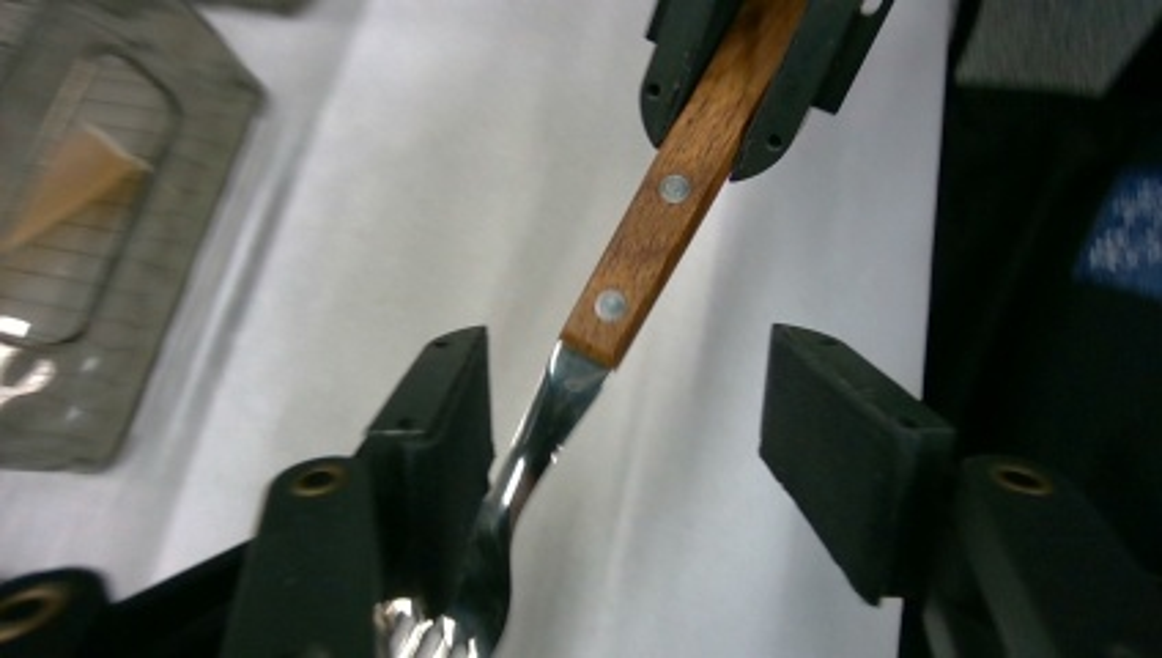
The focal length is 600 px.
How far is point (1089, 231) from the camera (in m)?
0.214
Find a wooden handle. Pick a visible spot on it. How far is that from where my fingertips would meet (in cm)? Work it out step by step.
Where the fingertips would meet: pixel (631, 369), depth ~ 11.4 cm
Wooden handle: pixel (702, 141), depth ~ 11.7 cm
Forward = object depth - fingertip depth = 11.7 - 11.4 = 0.3 cm
Right of the fingertips ~ 1.5 cm
Down from the fingertips ~ -4.5 cm
Distance = sqrt(forward**2 + right**2 + down**2) = sqrt(0.3**2 + 1.5**2 + (-4.5)**2) = 4.8 cm
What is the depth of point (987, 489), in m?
0.061
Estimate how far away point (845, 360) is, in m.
0.085
